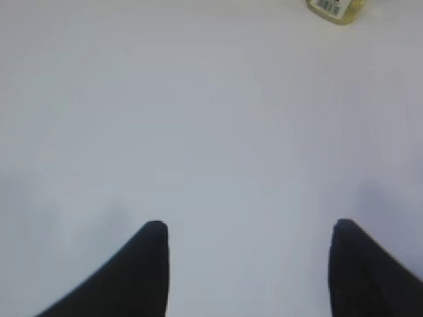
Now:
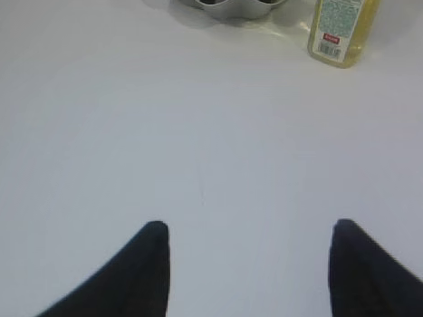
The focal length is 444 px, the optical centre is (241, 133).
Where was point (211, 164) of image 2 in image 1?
[199, 126]
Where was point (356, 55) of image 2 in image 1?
[357, 11]
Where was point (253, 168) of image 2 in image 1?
[241, 132]
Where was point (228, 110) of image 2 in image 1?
[219, 66]
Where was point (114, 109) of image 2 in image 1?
[99, 59]
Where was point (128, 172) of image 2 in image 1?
[115, 131]
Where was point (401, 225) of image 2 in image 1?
[379, 198]
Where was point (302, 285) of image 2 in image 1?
[281, 253]
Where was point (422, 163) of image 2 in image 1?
[407, 135]
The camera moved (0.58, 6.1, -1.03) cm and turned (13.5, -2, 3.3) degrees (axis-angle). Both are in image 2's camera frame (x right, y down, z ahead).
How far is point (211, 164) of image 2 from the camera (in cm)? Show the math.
Match in image 1: (199, 126)
Lens distortion: small
Without the rotation = (199, 126) rotated by (-13.5, 2, -3.3) degrees = (217, 234)
Parallax in y = 234 − 164 = 70 px
Pixels from centre = 234 − 133 = 101 px
Depth = (focal length × move down − pixels from centre × move ahead) / parallax = (444 × 6.1 − 101 × (-1.03)) / 70 = (2708.4 − (-104.03)) / 70 = 2812.43 / 70 = 40.2 cm
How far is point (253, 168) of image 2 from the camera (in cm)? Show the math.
Match in image 1: (241, 132)
Lens distortion: small
Without the rotation = (241, 132) rotated by (-13.5, 2, -3.3) degrees = (260, 238)
Parallax in y = 238 − 168 = 70 px
Pixels from centre = 238 − 133 = 105 px
Depth = (focal length × move down − pixels from centre × move ahead) / parallax = (444 × 6.1 − 105 × (-1.03)) / 70 = (2708.4 − (-108.15)) / 70 = 2816.55 / 70 = 40.2 cm
